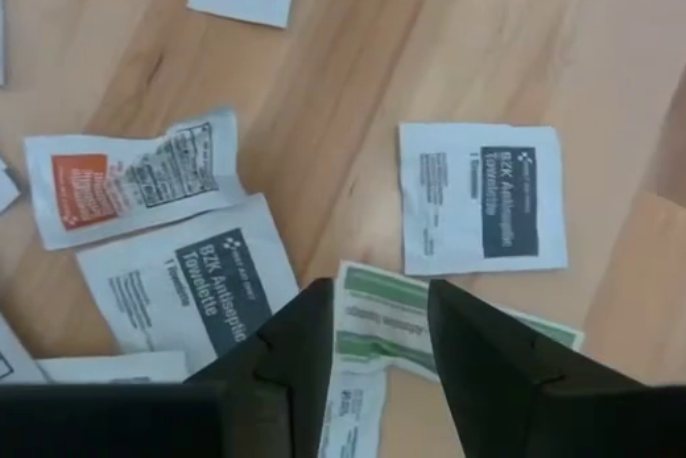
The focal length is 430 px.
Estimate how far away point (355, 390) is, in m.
0.14
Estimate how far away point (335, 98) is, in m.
0.14
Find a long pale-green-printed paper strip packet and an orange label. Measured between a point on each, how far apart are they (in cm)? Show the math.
Long pale-green-printed paper strip packet: pixel (383, 337), depth ≈ 13.8 cm
Orange label: pixel (81, 169), depth ≈ 12.4 cm
Gap in the image plane ≈ 10.3 cm
Depth gap = 13.8 - 12.4 = 1.4 cm
Straight-line distance = √(gap in the image plane² + depth gap²) = √(10.3² + 1.4²) = 10.4 cm
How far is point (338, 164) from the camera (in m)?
0.14
